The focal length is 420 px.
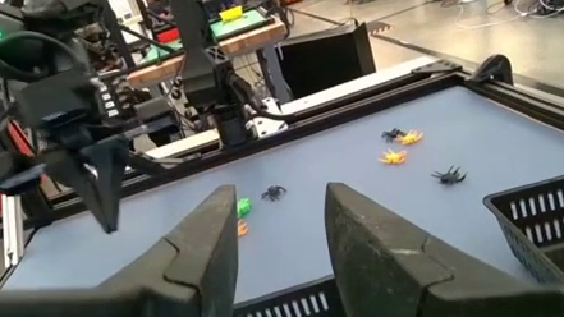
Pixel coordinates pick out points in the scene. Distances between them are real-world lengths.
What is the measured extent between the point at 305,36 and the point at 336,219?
258.1 cm

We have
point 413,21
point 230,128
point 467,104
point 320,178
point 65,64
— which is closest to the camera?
point 65,64

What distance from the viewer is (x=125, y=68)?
6.297ft

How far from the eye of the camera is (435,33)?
3.772 meters

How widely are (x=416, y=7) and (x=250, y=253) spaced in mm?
4998

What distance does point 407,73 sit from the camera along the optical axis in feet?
2.391

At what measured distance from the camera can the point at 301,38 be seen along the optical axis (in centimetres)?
256.0

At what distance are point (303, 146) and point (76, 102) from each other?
1.257 ft

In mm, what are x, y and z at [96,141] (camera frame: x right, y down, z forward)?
(-165, -15, 354)

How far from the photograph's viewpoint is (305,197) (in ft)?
1.692

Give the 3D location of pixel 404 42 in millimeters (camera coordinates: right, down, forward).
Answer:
(1089, -1041, 3781)

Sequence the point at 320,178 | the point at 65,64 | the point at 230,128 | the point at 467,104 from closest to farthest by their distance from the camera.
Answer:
the point at 65,64 < the point at 320,178 < the point at 467,104 < the point at 230,128

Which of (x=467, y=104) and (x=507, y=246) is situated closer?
(x=507, y=246)

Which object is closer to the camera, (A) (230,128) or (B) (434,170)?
(B) (434,170)

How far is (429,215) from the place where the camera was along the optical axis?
1.391ft

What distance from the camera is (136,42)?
2004 mm

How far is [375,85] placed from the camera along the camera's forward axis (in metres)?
0.736

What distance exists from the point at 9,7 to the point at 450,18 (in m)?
4.329

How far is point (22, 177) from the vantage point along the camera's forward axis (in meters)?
0.358

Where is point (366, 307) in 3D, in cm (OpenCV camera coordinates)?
(1.6, 2.8, 8.3)

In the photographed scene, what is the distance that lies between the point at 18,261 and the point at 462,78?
2.360 feet

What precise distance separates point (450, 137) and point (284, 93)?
1713 mm
